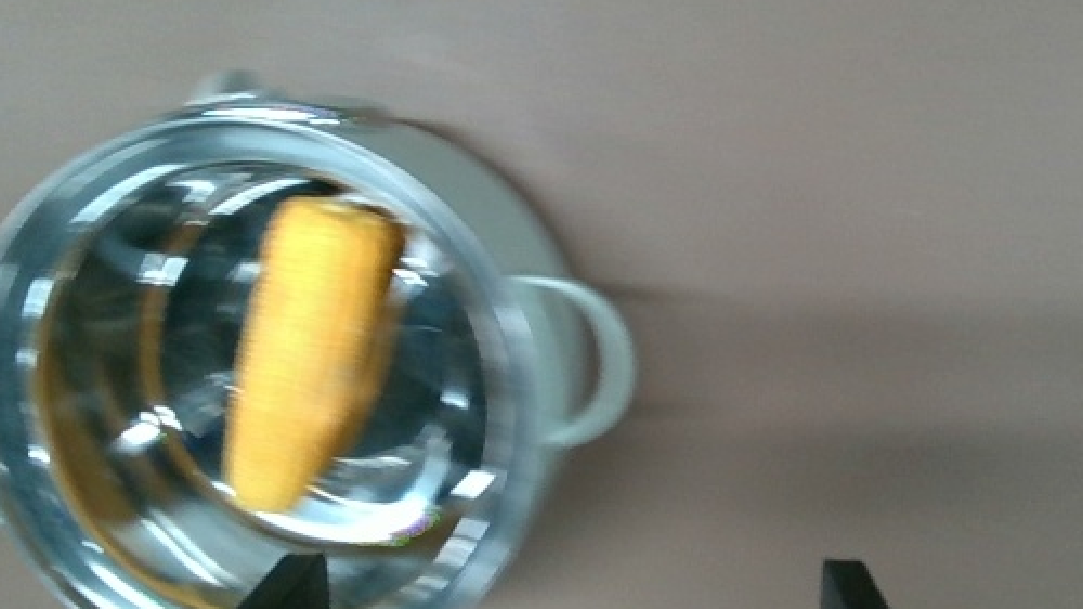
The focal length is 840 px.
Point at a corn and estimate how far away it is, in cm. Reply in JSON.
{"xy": [312, 345], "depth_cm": 36.8}
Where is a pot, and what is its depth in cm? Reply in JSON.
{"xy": [520, 404], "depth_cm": 32.8}
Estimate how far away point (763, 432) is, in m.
0.462
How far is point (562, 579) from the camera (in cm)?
47.9
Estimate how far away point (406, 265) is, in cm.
40.7
